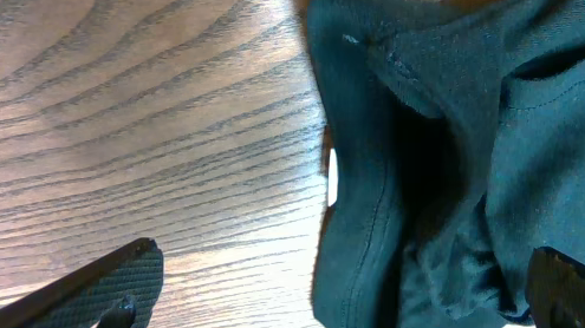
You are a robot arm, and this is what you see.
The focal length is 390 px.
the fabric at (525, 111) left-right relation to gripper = Right
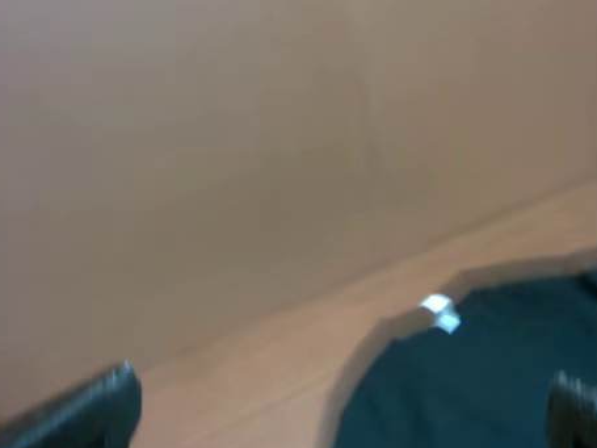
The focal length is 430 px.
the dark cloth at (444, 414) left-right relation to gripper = Right
